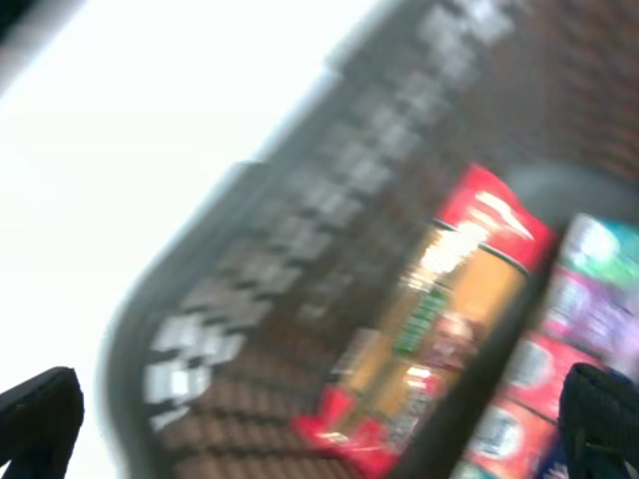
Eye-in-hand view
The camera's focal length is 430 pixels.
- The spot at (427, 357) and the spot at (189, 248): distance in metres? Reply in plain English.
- Roughly 0.225 m in a straight line.
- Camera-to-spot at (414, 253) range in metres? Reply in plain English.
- 0.412 m.
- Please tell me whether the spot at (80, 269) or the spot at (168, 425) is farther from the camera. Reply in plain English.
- The spot at (80, 269) sits farther back.
